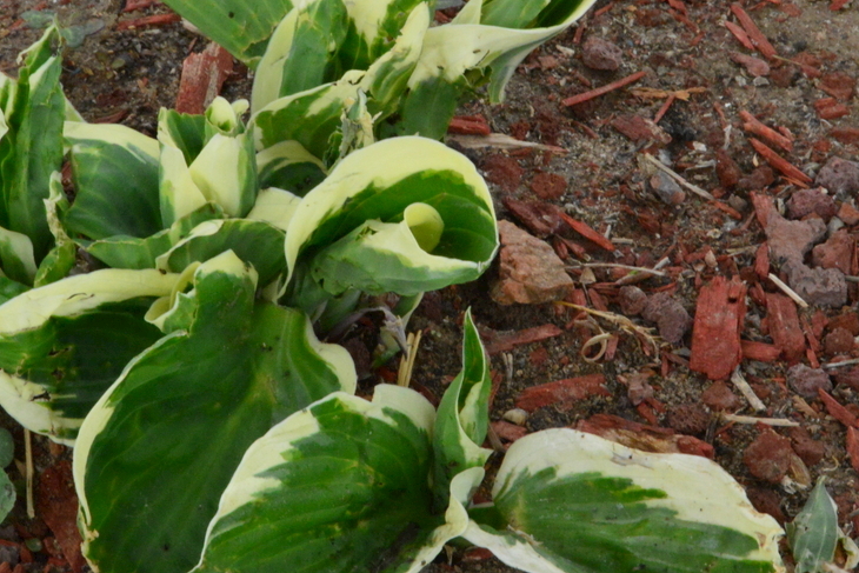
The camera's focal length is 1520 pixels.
Estimate the physical length of the reddish rock located at (718, 327) from the picture. (Unit: inches) Answer in JSON.
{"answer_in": 1.6}
Depth reading at the reddish rock located at (718, 327)? (Unit: inches) Answer in JSON.
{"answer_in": 23.3}
Teleop here, how wide is the small stone located at (527, 270) so I can set the jaws? (Unit: inches) Answer in JSON.
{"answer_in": 1.2}
Farther one, the large green leaf located at (334, 506) or the small stone located at (527, 270)? Answer in JSON.
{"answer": "small stone"}
Estimate the reddish rock located at (718, 327)'s real width, not how big it looks in the image. (Unit: inches) Answer in JSON.
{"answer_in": 0.7}
Find the distance between the green leaf with white margin located at (191, 437) and the camera. (Unit: inches) Answer in JSON.
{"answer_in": 19.6}
